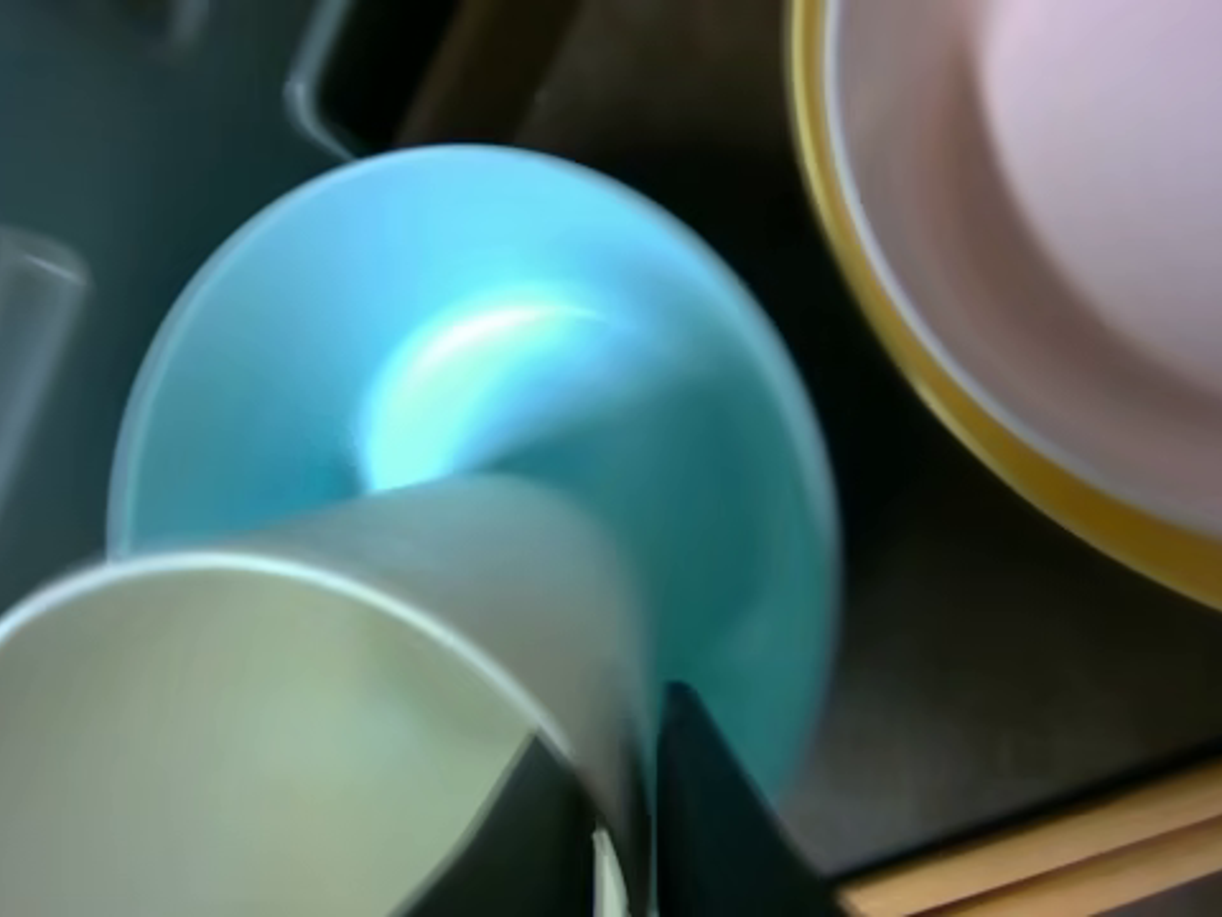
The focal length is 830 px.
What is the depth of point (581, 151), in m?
0.163
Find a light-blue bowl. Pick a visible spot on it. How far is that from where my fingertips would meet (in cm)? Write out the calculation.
Where the fingertips would meet: at (606, 758), depth ≈ 9.5 cm
Light-blue bowl: at (459, 317), depth ≈ 15.7 cm
Forward = object depth - fingertip depth = 15.7 - 9.5 = 6.2 cm
Right of the fingertips ≈ -2.8 cm
Down from the fingertips ≈ -6.1 cm
Total distance = √(forward² + right² + down²) = √(6.2² + (-2.8)² + (-6.1)²) = 9.1 cm
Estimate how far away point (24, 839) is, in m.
0.087
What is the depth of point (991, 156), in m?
0.137
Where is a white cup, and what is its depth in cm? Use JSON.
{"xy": [217, 739], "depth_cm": 10.6}
